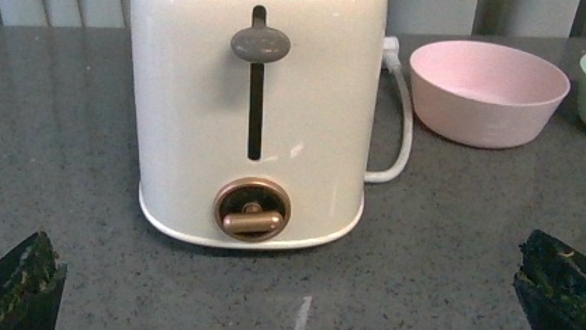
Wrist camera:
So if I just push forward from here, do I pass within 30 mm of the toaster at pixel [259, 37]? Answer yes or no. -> yes
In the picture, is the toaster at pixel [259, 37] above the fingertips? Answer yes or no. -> Yes.
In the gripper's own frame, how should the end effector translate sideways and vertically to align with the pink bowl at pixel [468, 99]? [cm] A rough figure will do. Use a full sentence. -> The alignment correction needed for the pink bowl at pixel [468, 99] in the gripper frame is 16 cm right and 11 cm down.
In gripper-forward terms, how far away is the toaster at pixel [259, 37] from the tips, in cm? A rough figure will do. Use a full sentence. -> Moving straight along its axis, the tool tip reaches the level of the toaster at pixel [259, 37] after 13 cm.
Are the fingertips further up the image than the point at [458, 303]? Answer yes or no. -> Yes.
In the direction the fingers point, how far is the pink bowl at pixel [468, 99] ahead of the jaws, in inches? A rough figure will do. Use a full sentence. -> Measured along the approach axis, the fingertips are short of the pink bowl at pixel [468, 99] by 11 in.
